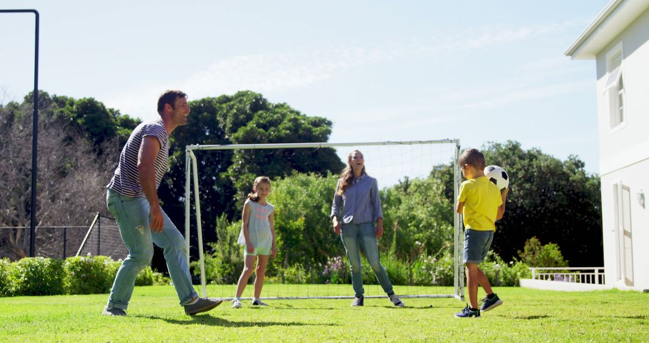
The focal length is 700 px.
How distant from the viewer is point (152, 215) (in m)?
5.15

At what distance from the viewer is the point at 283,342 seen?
3.79 metres

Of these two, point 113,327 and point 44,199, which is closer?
point 113,327

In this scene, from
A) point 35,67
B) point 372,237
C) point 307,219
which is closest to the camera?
point 372,237

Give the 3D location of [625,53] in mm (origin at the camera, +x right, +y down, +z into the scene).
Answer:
(5982, -2349, 13992)

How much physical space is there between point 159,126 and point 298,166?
23712 millimetres

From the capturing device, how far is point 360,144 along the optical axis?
9.27 meters

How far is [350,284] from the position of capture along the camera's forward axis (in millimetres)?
15367

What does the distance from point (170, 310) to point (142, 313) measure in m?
0.53

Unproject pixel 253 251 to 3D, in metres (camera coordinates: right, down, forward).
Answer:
(-0.80, 0.89, 7.90)

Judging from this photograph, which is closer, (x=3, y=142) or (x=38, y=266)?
(x=38, y=266)

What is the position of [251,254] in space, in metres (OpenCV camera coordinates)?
(-0.82, 0.93, 7.90)

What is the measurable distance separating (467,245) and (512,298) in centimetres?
351

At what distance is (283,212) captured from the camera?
66.3ft

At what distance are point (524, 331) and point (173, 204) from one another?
993 inches

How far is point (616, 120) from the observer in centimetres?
1484

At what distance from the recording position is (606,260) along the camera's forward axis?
15.4 metres

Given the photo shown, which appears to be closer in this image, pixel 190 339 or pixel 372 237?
pixel 190 339

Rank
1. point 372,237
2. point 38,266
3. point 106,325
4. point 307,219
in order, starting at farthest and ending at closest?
point 307,219, point 38,266, point 372,237, point 106,325

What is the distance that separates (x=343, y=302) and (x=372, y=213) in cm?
127

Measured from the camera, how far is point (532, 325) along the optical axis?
15.7ft

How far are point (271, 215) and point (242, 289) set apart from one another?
3.11 feet

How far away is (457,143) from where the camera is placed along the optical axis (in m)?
9.05
